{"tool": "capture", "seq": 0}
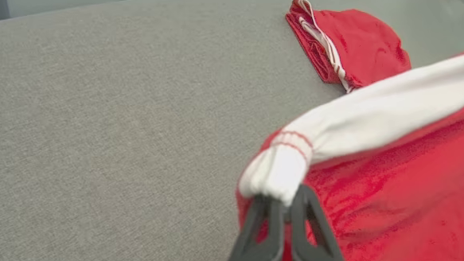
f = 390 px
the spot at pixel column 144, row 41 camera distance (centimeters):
48
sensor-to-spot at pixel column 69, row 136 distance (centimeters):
37
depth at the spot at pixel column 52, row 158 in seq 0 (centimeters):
35
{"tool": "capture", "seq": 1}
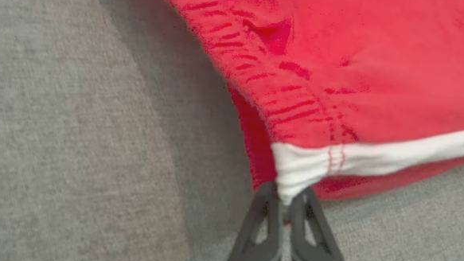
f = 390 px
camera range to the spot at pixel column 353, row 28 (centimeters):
19
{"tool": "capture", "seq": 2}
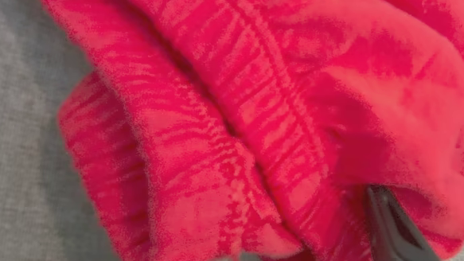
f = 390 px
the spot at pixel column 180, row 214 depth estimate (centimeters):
7
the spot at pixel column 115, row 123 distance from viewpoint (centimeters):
8
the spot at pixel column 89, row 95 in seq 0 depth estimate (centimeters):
41
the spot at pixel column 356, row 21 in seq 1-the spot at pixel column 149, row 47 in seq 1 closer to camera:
spot at pixel column 149, row 47 in seq 1
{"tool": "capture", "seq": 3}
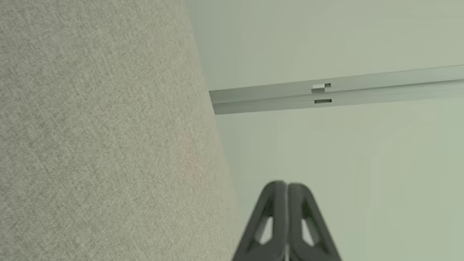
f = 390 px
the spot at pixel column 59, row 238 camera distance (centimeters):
17
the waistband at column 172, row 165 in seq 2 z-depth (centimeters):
7
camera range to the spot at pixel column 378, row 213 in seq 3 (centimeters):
86
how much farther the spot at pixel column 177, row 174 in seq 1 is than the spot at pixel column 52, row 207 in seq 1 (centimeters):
2
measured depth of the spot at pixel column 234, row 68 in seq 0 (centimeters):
50
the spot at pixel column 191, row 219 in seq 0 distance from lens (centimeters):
36
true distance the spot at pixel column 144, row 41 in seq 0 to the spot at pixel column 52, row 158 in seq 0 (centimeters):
19
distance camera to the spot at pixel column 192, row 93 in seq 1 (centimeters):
14
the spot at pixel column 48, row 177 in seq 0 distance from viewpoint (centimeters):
34
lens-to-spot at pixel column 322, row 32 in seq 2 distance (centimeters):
9
